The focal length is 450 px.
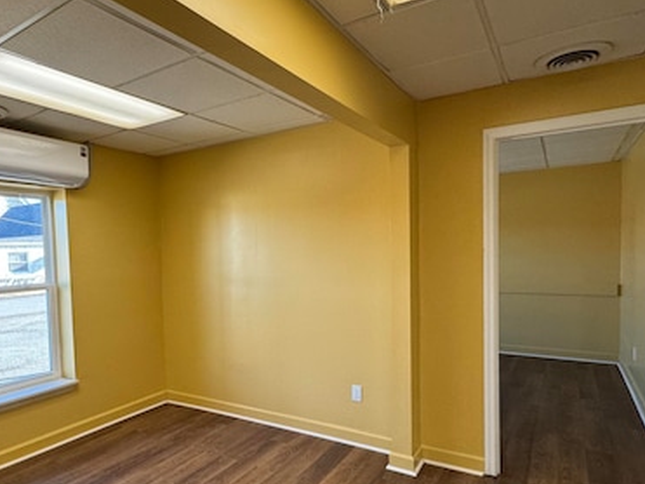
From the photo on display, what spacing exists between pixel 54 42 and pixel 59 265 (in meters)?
2.05

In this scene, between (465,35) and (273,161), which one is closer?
(465,35)

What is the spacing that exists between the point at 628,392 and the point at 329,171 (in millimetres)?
3630

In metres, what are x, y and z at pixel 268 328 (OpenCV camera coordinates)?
(-0.47, 0.73, 3.70)

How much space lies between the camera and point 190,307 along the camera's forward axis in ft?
13.3

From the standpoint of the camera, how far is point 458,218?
301 centimetres

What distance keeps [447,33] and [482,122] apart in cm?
89

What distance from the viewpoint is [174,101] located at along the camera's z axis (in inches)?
104

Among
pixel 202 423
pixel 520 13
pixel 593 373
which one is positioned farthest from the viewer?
pixel 593 373

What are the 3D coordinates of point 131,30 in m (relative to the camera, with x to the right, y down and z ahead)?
(-0.79, -0.86, 1.82)

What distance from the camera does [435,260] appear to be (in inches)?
121

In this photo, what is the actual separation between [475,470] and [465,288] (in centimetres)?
116

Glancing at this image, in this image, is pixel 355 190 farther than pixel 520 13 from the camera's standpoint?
Yes

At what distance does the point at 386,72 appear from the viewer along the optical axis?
8.49ft

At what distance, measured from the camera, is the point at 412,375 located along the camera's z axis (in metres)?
2.98

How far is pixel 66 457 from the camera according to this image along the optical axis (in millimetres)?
2910

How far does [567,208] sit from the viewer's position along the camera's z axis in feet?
20.1

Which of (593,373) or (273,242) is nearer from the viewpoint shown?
(273,242)

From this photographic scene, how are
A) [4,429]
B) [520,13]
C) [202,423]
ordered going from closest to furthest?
[520,13] → [4,429] → [202,423]

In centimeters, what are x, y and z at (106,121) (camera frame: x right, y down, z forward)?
(-149, -82, 296)

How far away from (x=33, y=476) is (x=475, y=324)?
302 centimetres

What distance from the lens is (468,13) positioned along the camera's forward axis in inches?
79.5

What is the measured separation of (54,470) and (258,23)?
118 inches
